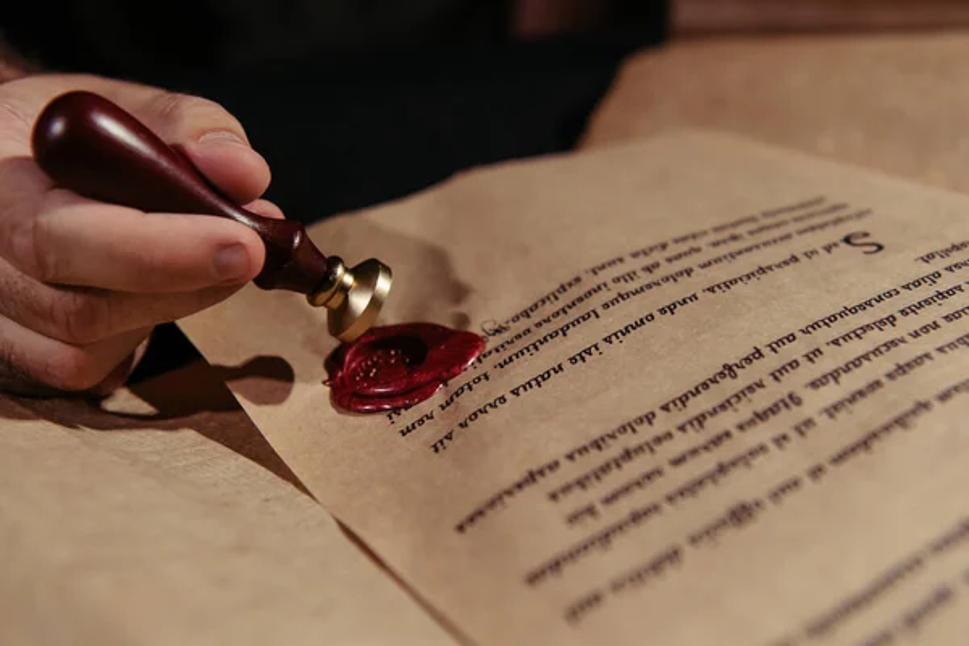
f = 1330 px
Query: Need the camera-distance difference: the red wax seal at [398, 365] minus the spot at pixel [708, 548].
[A] 16.5 cm
[B] 10.9 cm
[C] 4.8 cm
[D] 7.3 cm
Result: D
Query: Quick one: the spot at pixel [847, 446] nearer the lens than the spot at pixel [593, 268]?
[A] No
[B] Yes
Result: B
Query: Depth estimate for the wooden handle at [157, 180], please.
[A] 29.3 cm
[B] 53.2 cm
Result: A
Query: How far into the scene is the spot at pixel [905, 386], counting from the camera?
[A] 29.0 cm
[B] 20.7 cm
Result: A
Query: Estimate the true distance between the wooden handle at [157, 180] and the spot at pixel [593, 268].
[A] 3.0 cm
[B] 1.5 cm
[C] 12.0 cm
[D] 5.9 cm
Result: C
